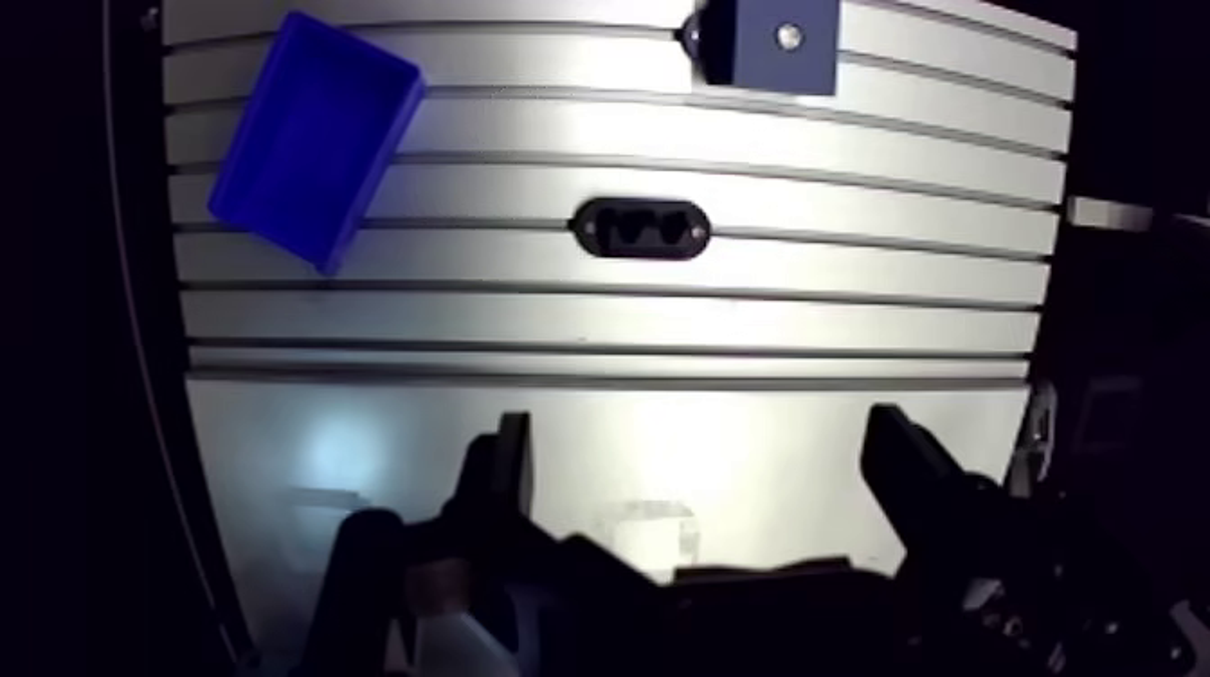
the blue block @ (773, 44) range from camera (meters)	0.41
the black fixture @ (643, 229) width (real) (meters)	0.05
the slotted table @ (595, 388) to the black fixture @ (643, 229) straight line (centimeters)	13
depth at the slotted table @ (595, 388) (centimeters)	56
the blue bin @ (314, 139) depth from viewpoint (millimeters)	483
